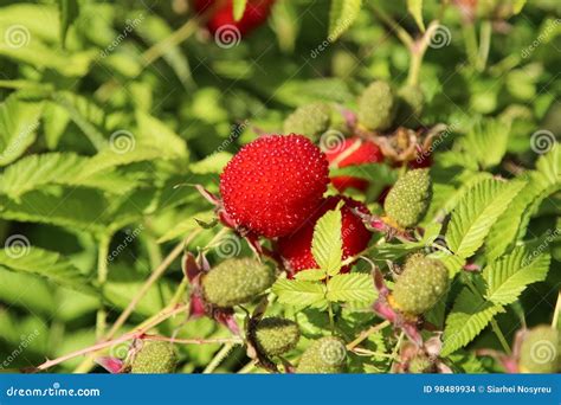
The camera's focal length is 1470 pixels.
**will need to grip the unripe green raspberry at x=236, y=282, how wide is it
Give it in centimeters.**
1.1

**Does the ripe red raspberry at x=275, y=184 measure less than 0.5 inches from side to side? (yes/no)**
No.

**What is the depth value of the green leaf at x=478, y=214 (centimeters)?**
39.7

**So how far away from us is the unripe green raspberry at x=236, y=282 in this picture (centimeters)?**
36.5

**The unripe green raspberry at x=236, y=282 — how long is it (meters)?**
0.018

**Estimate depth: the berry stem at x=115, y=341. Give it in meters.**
0.381

